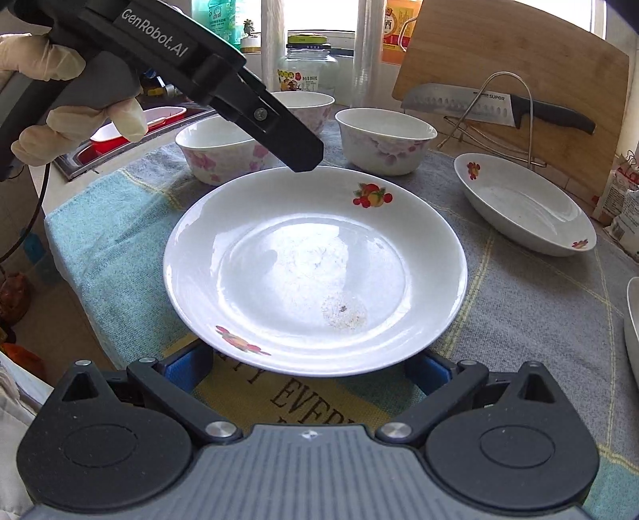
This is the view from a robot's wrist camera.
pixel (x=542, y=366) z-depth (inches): 2.8
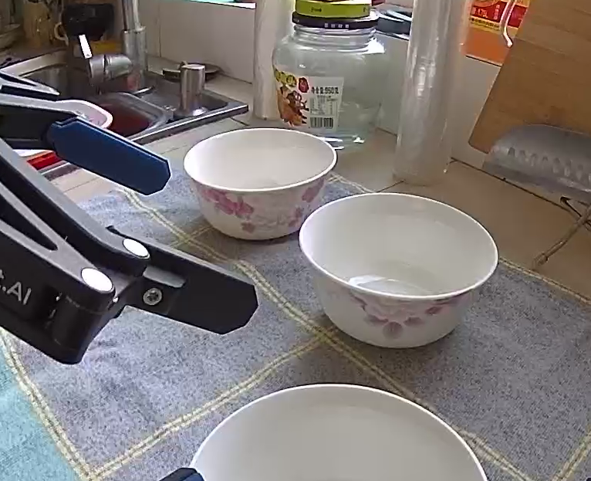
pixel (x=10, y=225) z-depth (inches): 4.6
